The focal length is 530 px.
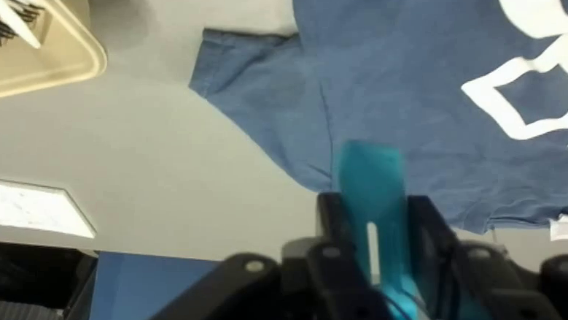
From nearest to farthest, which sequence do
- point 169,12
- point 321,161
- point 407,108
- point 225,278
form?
point 225,278, point 169,12, point 407,108, point 321,161

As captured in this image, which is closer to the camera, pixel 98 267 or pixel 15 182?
pixel 15 182

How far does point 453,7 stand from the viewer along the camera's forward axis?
29.7 cm

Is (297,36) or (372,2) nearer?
(372,2)

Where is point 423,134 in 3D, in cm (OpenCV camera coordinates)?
(10.5, -1.9, 40.3)

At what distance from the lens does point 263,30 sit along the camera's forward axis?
0.334 m

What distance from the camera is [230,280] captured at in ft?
0.376

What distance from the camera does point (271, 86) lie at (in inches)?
14.84

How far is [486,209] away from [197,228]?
33.4cm

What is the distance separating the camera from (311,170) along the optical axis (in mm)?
476

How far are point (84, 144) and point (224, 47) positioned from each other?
220 mm

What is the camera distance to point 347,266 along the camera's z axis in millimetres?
122

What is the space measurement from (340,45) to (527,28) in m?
0.106

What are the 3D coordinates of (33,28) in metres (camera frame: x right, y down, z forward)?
(-0.152, -0.080, 0.322)

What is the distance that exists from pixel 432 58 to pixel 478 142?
9.9cm

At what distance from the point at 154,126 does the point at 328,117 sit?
15.2cm

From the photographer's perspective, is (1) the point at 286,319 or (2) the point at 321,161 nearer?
(1) the point at 286,319

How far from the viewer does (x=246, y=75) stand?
1.190 ft

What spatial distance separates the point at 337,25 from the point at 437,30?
5.8cm

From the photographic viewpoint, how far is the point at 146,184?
0.557 metres

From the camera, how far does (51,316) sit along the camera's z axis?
175.5 cm

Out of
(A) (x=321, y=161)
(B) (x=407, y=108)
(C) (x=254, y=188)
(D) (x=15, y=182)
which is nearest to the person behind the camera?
(B) (x=407, y=108)

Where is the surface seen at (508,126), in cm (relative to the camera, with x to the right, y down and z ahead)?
(15.8, -2.3, 38.0)
